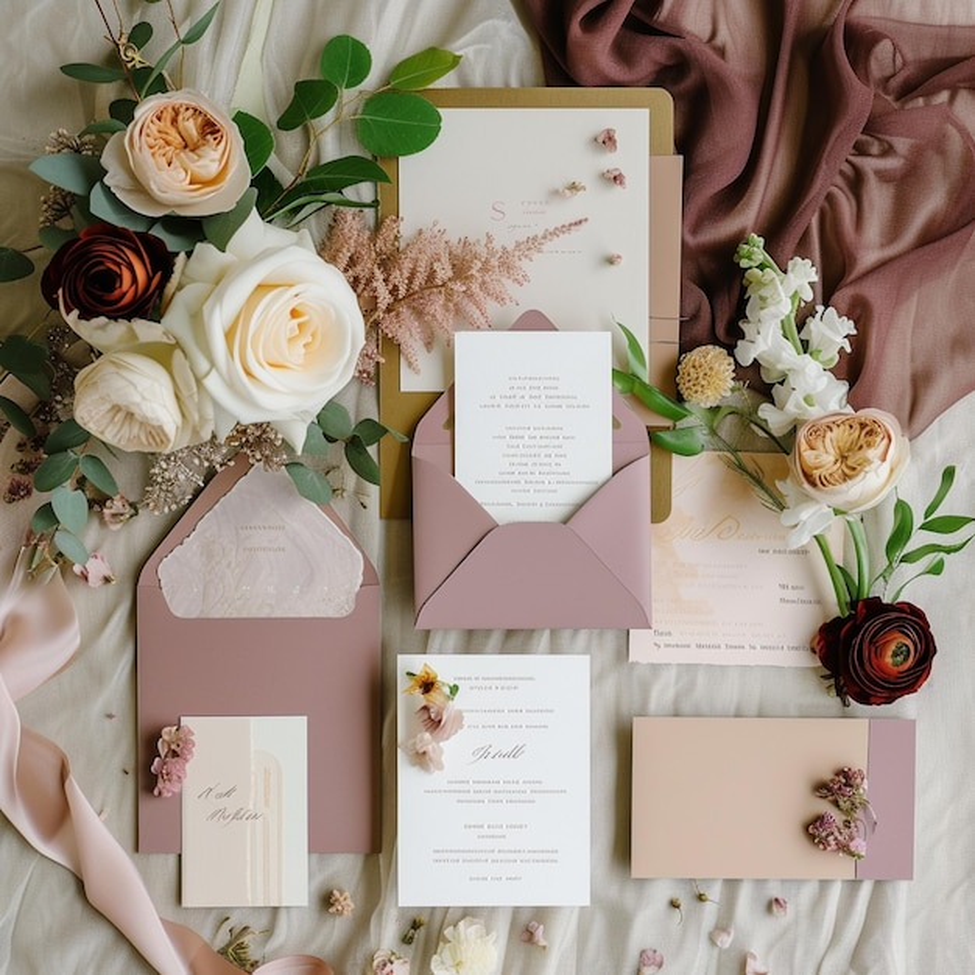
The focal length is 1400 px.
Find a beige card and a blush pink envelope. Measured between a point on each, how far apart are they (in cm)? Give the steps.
Beige card: pixel (729, 573), depth ~ 85.1 cm
Blush pink envelope: pixel (267, 689), depth ~ 84.0 cm
Difference in the image plane ~ 28.9 cm
Depth difference = 85.1 - 84.0 = 1.1 cm
Straight-line distance = sqrt(difference in the image plane**2 + depth difference**2) = sqrt(28.9**2 + 1.1**2) = 28.9 cm
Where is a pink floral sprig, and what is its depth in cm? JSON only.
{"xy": [851, 818], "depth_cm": 84.2}
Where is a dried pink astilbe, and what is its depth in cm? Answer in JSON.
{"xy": [424, 279], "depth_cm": 82.0}
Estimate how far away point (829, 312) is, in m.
0.821
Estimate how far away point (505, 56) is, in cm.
84.2
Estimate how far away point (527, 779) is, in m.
0.844
